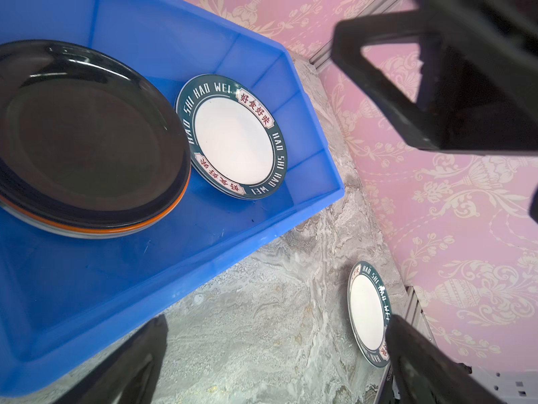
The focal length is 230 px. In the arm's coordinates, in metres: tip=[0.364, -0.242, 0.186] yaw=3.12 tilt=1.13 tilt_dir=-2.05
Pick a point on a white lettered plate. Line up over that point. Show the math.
White lettered plate: at (235, 136)
Going straight down, the gripper lands at: (143, 327)
Error right in the picture ≈ 0.063 m
Error up in the picture ≈ 0.231 m
Picture right, in the arm's axes = (cos(yaw), sin(yaw)) = (cos(3.12), sin(3.12)) = (-1.000, 0.022)
Picture up, in the arm's axes = (-sin(yaw), cos(yaw)) = (-0.022, -1.000)
Move = error right × picture right + error up × picture up = 0.063 × (-1.000, 0.022) + 0.231 × (-0.022, -1.000) = (-0.068, -0.230) m
Goal = tip + move = (0.364, -0.242) + (-0.068, -0.230) = (0.296, -0.472) m
Distance to move = √((-0.068)² + (-0.230)²) = 0.240 m
Lined up before moving (within 0.02 m)? 0.240 ≥ 0.02, so no
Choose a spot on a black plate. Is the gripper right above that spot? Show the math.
Black plate: at (71, 140)
Going straight down, the gripper lands at: (143, 327)
Error right in the picture ≈ -0.094 m
Error up in the picture ≈ 0.123 m
Picture right, in the arm's axes = (cos(yaw), sin(yaw)) = (cos(3.12), sin(3.12)) = (-1.000, 0.022)
Picture up, in the arm's axes = (-sin(yaw), cos(yaw)) = (-0.022, -1.000)
Move = error right × picture right + error up × picture up = -0.094 × (-1.000, 0.022) + 0.123 × (-0.022, -1.000) = (0.091, -0.125) m
Goal = tip + move = (0.364, -0.242) + (0.091, -0.125) = (0.455, -0.367) m
Distance to move = √(0.091² + (-0.125)²) = 0.155 m
Lined up (within 0.02 m)? 0.155 ≥ 0.02, so no
